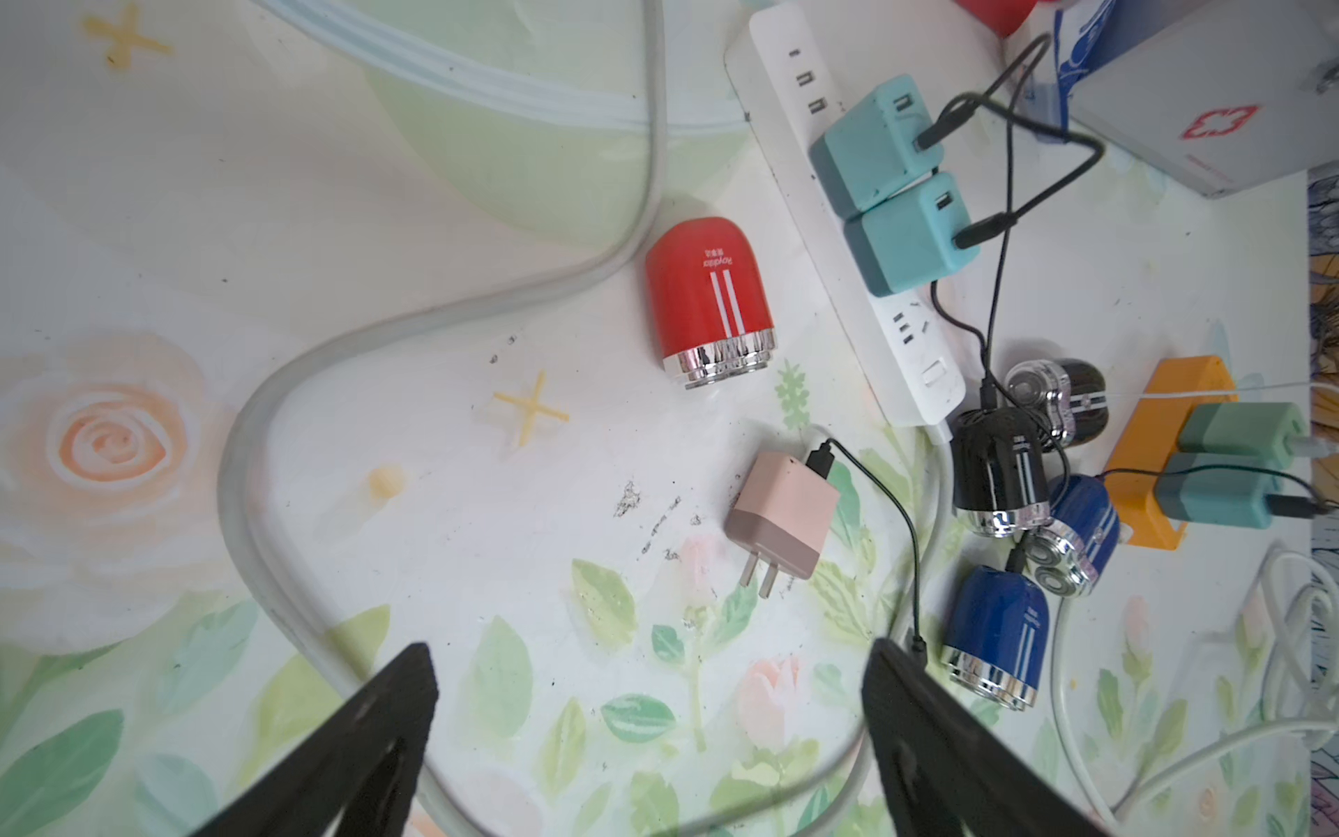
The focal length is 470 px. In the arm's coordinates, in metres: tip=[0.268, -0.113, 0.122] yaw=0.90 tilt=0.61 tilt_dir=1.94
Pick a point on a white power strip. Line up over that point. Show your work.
White power strip: at (792, 100)
Where the gripper would land: (566, 539)
Error right in the image: about 0.114 m
Error up in the image: about 0.204 m
Image right, in the arm's axes = (cos(yaw), sin(yaw)) = (cos(0.90), sin(0.90)) = (0.622, 0.783)
Image up, in the arm's axes = (-sin(yaw), cos(yaw)) = (-0.783, 0.622)
Move = error right * image right + error up * image up = 0.114 * (0.622, 0.783) + 0.204 * (-0.783, 0.622) = (-0.089, 0.216) m
Goal = tip + move = (0.268, -0.113) + (-0.089, 0.216) = (0.179, 0.103) m
Distance to move = sqrt((-0.089)^2 + 0.216^2) = 0.234 m
Lined up to begin with (within 0.02 m)? 0.234 >= 0.02, so no
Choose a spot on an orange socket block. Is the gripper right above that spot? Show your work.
Orange socket block: at (1146, 446)
Where the gripper would land: (566, 539)
Error right in the image: about 0.430 m
Error up in the image: about 0.031 m
Image right, in the arm's axes = (cos(yaw), sin(yaw)) = (cos(0.90), sin(0.90)) = (0.622, 0.783)
Image up, in the arm's axes = (-sin(yaw), cos(yaw)) = (-0.783, 0.622)
Move = error right * image right + error up * image up = 0.430 * (0.622, 0.783) + 0.031 * (-0.783, 0.622) = (0.243, 0.356) m
Goal = tip + move = (0.268, -0.113) + (0.243, 0.356) = (0.511, 0.243) m
Distance to move = sqrt(0.243^2 + 0.356^2) = 0.431 m
Lined up (within 0.02 m)? 0.431 >= 0.02, so no
